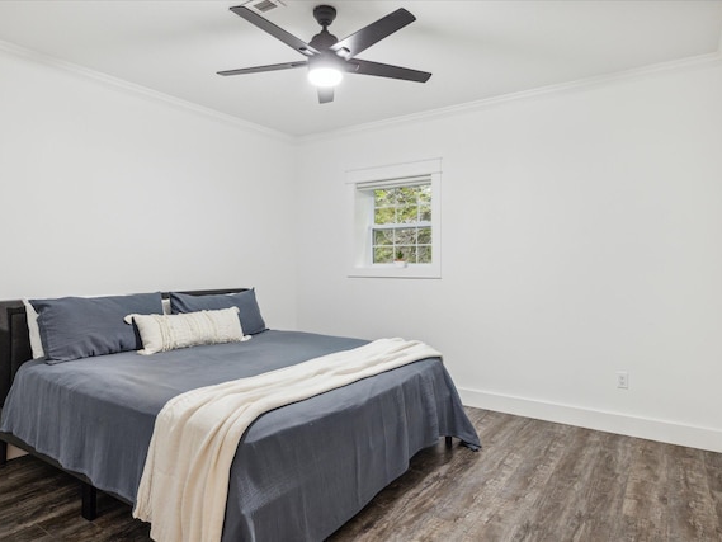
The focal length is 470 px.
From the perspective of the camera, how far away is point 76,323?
113 inches

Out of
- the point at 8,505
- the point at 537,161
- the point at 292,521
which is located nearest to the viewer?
the point at 292,521

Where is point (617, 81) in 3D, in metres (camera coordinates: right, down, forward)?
(1.86, -1.37, 3.39)

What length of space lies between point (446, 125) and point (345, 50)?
194cm

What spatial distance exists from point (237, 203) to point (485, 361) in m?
2.75

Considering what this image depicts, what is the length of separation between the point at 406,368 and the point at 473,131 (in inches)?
90.4

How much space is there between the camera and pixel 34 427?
2541 millimetres

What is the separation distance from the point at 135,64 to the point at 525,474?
12.1ft

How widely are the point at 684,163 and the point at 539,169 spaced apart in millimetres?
954

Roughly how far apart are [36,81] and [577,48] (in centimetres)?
356

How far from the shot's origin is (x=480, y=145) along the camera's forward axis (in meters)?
4.02

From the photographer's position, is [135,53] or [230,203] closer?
[135,53]

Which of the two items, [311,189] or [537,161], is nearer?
[537,161]

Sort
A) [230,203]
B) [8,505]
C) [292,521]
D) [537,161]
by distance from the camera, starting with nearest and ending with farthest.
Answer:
1. [292,521]
2. [8,505]
3. [537,161]
4. [230,203]

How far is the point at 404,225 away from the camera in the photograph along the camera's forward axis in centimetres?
467

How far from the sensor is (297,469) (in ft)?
6.12

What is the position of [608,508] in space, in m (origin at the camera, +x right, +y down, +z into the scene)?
(1.24, 1.19, 2.35)

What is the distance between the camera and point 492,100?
3.90m

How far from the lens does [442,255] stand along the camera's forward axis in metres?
4.21

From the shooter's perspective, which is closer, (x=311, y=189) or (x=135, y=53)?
(x=135, y=53)

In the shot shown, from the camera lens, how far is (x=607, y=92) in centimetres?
344

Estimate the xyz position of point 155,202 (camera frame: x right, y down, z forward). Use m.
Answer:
(-1.70, -0.57, 3.86)

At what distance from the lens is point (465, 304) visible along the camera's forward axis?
4.10 meters
